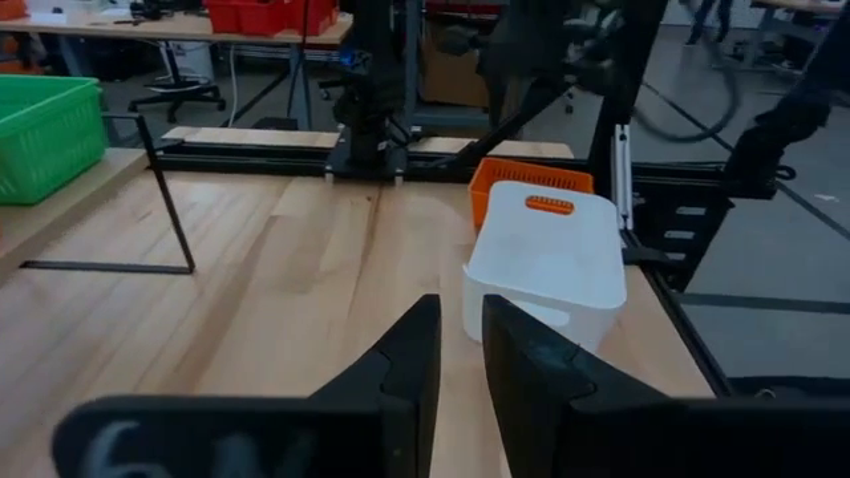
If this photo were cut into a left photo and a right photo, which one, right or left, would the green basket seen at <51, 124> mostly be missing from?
right

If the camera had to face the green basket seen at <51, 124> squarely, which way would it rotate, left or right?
left

